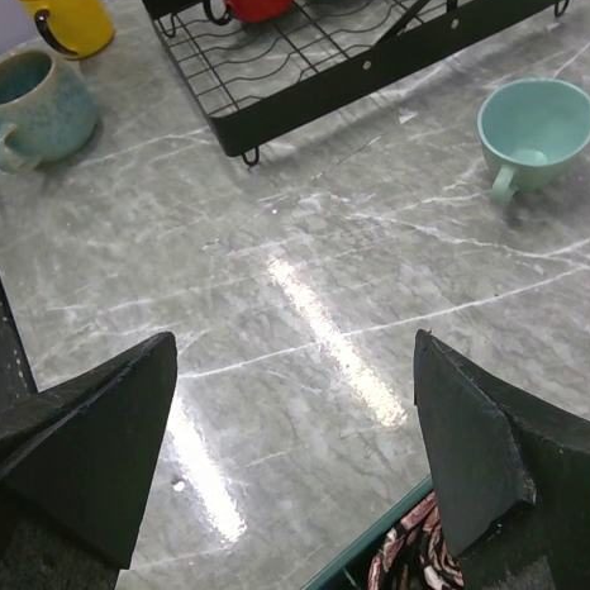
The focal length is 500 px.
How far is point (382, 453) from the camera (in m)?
0.34
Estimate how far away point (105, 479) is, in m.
0.10
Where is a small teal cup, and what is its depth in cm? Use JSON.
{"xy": [534, 122], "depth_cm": 42.0}
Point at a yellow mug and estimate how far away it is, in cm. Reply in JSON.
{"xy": [67, 13], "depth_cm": 59.8}
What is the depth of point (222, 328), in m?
0.41
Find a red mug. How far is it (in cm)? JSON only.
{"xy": [253, 1], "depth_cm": 55.7}
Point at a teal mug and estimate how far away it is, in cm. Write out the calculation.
Location: (34, 101)
Opposite edges: (16, 55), (54, 161)
Apparent span = sqrt((54 - 16)^2 + (161 - 55)^2) = 113 px
Real span: about 11.9 cm
Depth = focal length * real span / apparent span = 500 * 11.9 / 113 = 52.7 cm
